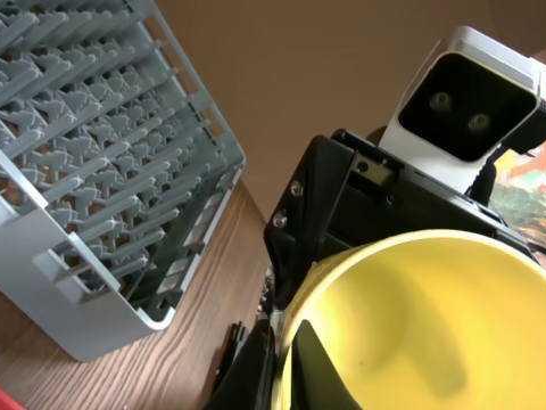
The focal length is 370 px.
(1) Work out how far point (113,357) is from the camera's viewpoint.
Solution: ~423 millimeters
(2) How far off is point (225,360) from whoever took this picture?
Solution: ~610 millimeters
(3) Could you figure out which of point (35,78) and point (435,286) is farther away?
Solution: Point (35,78)
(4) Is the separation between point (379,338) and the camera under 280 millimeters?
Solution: Yep
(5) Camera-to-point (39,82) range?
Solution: ~446 millimeters
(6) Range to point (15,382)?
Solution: ~327 millimeters
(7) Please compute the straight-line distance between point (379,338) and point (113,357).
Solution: ~385 millimeters
